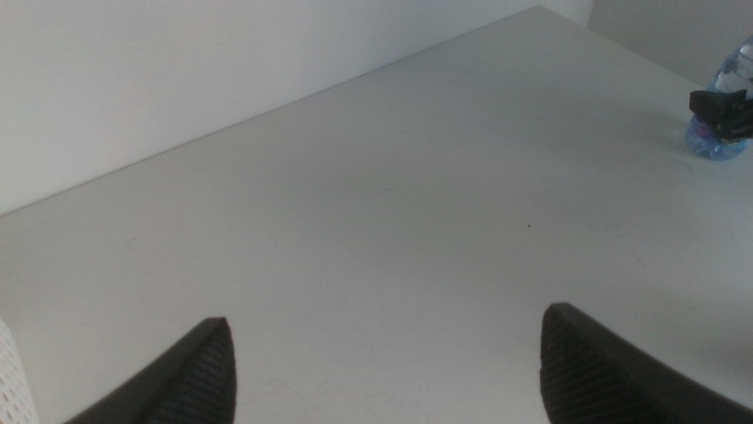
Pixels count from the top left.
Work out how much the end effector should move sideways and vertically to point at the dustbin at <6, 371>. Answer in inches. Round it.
12in to the left, then 8in down.

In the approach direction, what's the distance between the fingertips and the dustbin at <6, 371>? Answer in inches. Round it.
10in.

